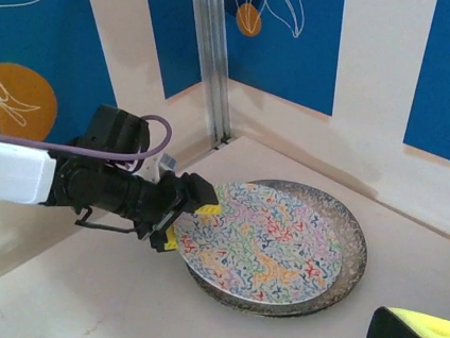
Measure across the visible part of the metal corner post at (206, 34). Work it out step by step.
Physical span: about 5.6 cm
Opposite edges: (196, 35), (225, 34)
Apparent span = sqrt((225 - 196)^2 + (35 - 34)^2) = 29 px
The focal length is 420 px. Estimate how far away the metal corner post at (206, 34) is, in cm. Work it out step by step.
Depth = focal length * physical span / apparent span = 420 * 5.6 / 29 = 81.1 cm
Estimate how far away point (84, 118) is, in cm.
74.8
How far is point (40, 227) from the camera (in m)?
0.79
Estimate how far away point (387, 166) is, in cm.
67.1
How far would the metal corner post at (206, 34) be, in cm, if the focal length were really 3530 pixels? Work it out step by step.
Depth = focal length * physical span / apparent span = 3530 * 5.6 / 29 = 681.7 cm
